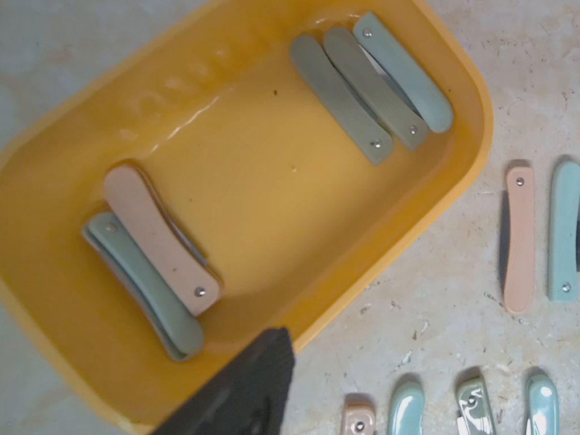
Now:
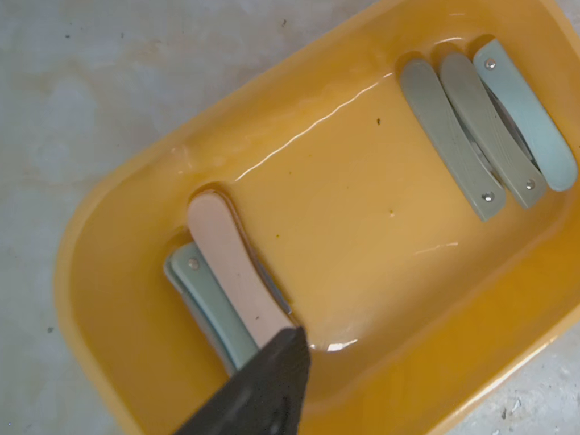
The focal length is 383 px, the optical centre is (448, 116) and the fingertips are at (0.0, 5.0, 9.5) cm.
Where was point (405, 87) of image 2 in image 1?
[294, 59]
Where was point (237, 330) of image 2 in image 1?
[155, 281]
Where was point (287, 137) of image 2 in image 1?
[192, 112]
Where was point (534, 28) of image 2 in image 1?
out of view
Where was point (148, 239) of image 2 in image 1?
[66, 211]
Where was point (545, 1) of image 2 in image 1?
out of view
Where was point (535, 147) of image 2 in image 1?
[414, 98]
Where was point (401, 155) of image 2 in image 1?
[297, 119]
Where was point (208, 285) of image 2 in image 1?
[126, 245]
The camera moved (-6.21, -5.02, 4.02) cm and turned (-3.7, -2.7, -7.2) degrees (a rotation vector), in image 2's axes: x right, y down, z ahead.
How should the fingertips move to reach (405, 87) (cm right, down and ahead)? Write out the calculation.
In image 1: (294, 59)
Lens distortion: small
Corrected for the turn = (294, 59) rotated by (3.7, 2.7, 7.2) degrees = (322, 17)
Disparity in x = 322 - 405 = -83 px
Pixels from centre = 322 - 448 = -126 px
Depth = (focal length * move right - pixels from centre * move ahead) / disparity = (383 * (-6.21) - (-126) * 4.02) / (-83) = (-2378.43 - (-506.52)) / (-83) = -1871.91 / (-83) = 22.6 cm
Right of the camera = (x - centre x) * depth / focal length = (405 - 448) * 22.6 / 383 = -2.5 cm
Down from the camera = (y - centre y) * depth / focal length = (87 - 116) * 22.6 / 383 = -1.7 cm
Offset = (right, down, depth) - fingertips = (-2.5, -1.7, 22.6) - (0.0, 5.0, 9.5) = (-2.5, -6.7, 13.1) cm
If I closed now, would that point be between the fingertips? no
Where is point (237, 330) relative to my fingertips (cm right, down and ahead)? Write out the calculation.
In image 1: (155, 281)
Lens distortion: small
Corrected for the turn = (155, 281) rotated by (3.7, 2.7, 7.2) degrees = (173, 213)
Disparity in y = 213 - 330 = -117 px
Pixels from centre = 213 - 116 = 97 px
Depth = (focal length * move down - pixels from centre * move ahead) / disparity = (383 * (-5.02) - 97 * 4.02) / (-117) = (-1922.66 - 389.94) / (-117) = -2312.6 / (-117) = 19.8 cm
Right of the camera: about -11.1 cm
Down from the camera: about 10.4 cm
Offset = (right, down, depth) - fingertips = (-11.1, 10.4, 19.8) - (0.0, 5.0, 9.5) = (-11.1, 5.4, 10.3) cm
If I closed now, would that point be between the fingertips? no
